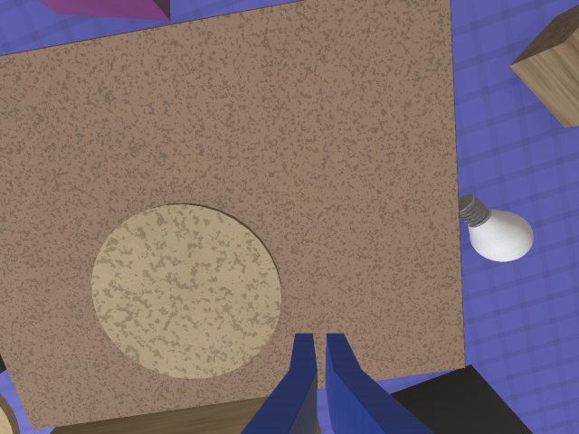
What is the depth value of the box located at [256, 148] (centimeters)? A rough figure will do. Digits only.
12
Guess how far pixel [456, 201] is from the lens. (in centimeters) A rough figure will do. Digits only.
13
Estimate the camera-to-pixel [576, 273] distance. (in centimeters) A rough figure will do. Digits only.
16
